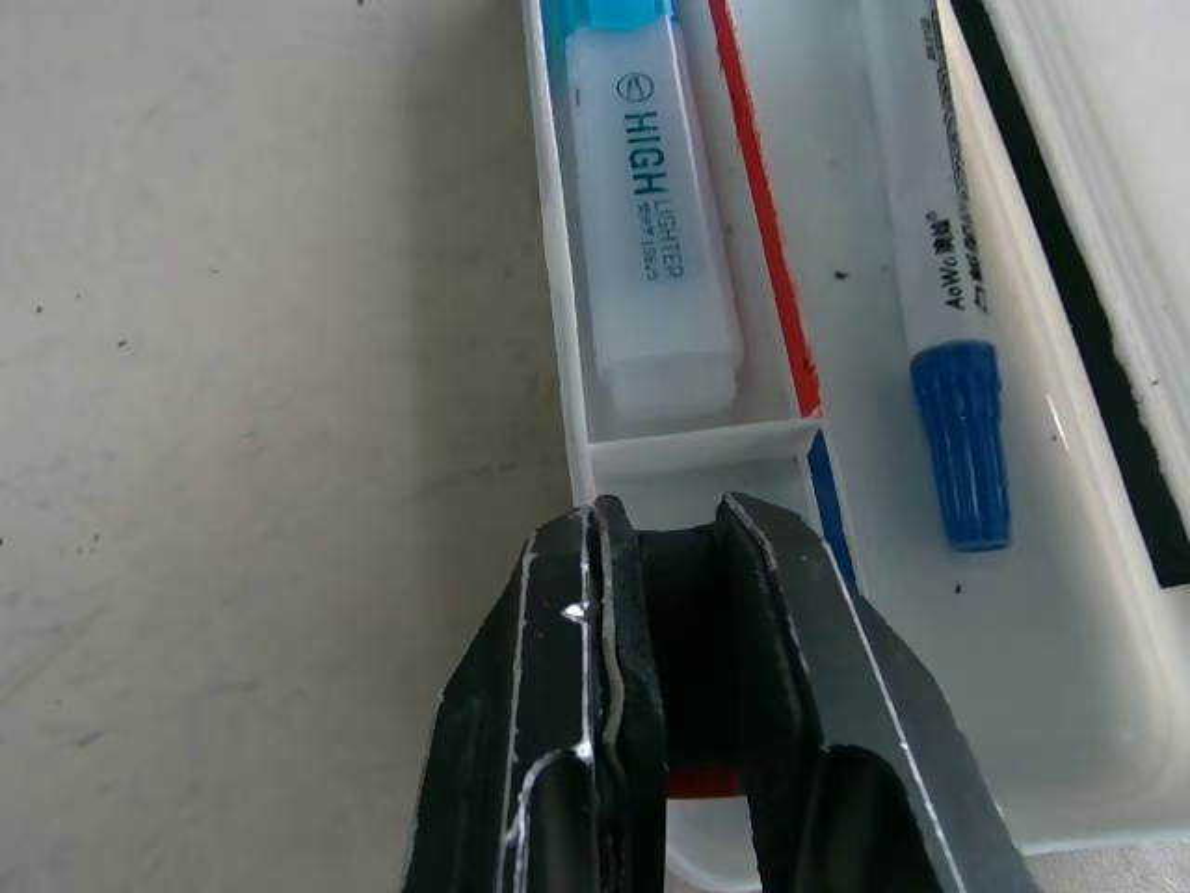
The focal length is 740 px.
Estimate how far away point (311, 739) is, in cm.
11.0
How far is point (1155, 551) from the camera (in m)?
0.110
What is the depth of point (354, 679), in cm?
11.3
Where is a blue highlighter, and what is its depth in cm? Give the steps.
Pixel: (640, 222)
Opposite edges: (581, 216), (714, 202)
Span in pixels = sqrt((714 - 581)^2 + (216 - 202)^2) = 134 px
True span ≈ 2.3 cm
Distance from the camera = focal length * true span / span in pixels = 740 * 2.3 / 134 = 12.7 cm
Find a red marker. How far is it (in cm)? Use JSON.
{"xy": [698, 776], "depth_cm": 8.1}
